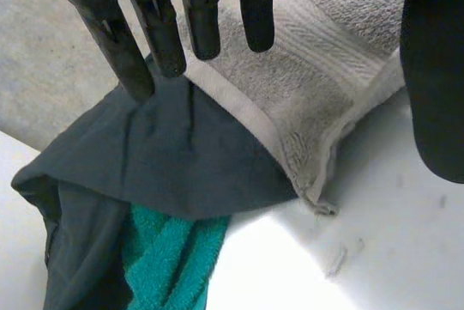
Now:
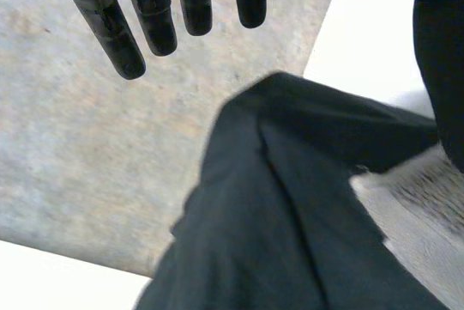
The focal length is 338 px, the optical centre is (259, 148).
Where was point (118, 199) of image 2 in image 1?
[50, 89]
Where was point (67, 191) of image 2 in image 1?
[2, 67]
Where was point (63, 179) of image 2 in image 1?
[1, 54]
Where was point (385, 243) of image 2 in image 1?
[223, 100]
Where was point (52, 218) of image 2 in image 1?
out of view
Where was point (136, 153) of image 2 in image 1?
[78, 54]
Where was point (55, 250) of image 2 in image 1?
out of view
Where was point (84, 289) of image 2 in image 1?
out of view
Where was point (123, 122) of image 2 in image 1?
[74, 24]
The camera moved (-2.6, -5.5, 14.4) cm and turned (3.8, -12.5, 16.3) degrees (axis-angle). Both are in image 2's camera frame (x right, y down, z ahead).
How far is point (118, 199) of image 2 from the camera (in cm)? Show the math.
Match in image 1: (50, 89)
Lens distortion: small
Corrected for the turn = (50, 89) rotated by (-3.8, 12.5, -16.3) degrees = (137, 161)
Shift in y = 161 - 199 = -38 px
Pixels from centre = 161 - 148 = 13 px
Depth = (focal length * move down - pixels from centre * move ahead) / shift = (338 * (-5.5) - 13 * 14.4) / (-38) = (-1859 - 187.2) / (-38) = -2046.2 / (-38) = 53.8 cm
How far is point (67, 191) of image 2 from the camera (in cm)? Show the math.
Match in image 1: (2, 67)
Lens distortion: small
Corrected for the turn = (2, 67) rotated by (-3.8, 12.5, -16.3) degrees = (96, 154)
Shift in y = 154 - 191 = -37 px
Pixels from centre = 154 - 148 = 6 px
Depth = (focal length * move down - pixels from centre * move ahead) / shift = (338 * (-5.5) - 6 * 14.4) / (-37) = (-1859 - 86.4) / (-37) = -1945.4 / (-37) = 52.6 cm
